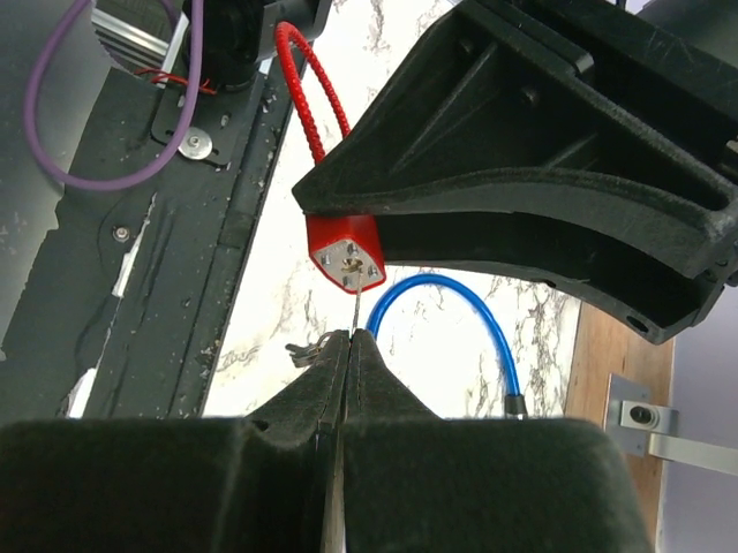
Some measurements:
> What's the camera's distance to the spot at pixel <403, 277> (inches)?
19.5
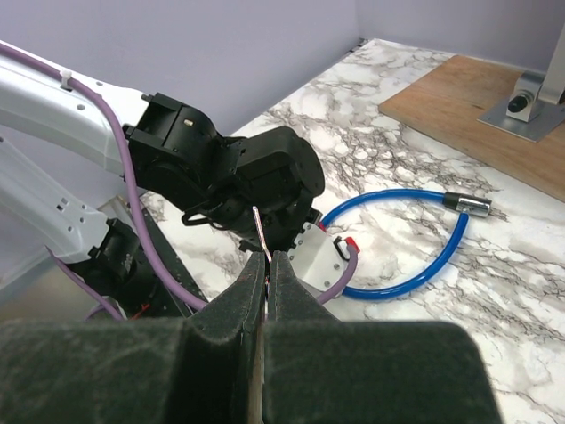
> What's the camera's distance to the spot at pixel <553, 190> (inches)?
18.2
